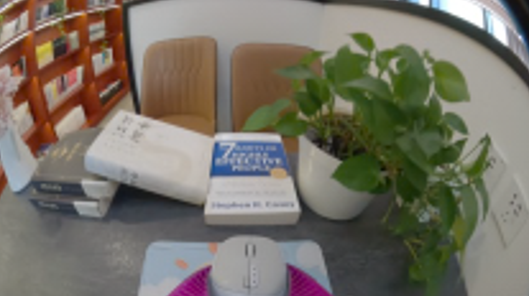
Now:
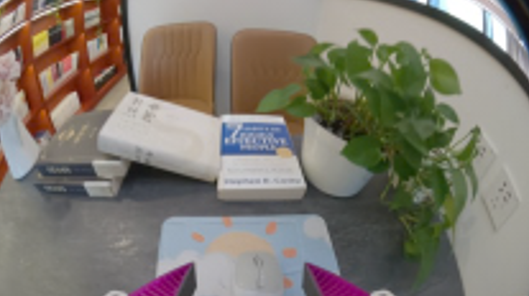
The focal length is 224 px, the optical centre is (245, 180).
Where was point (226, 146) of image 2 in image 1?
[216, 167]
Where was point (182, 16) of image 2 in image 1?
[183, 31]
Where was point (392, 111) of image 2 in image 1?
[390, 124]
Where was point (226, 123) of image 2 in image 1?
[219, 142]
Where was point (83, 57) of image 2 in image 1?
[88, 71]
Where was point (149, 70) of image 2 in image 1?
[151, 86]
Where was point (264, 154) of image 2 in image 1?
[257, 175]
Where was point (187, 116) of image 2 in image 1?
[178, 135]
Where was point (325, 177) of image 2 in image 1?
[322, 199]
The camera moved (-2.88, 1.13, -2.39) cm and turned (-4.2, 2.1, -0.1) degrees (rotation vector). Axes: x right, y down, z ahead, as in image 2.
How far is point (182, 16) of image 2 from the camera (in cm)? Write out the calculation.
In image 1: (183, 31)
Lens distortion: too large to triangulate
Depth ≈ 94.4 cm
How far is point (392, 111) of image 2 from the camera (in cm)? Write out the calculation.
In image 1: (390, 124)
Lens distortion: too large to triangulate
Depth ≈ 16.0 cm
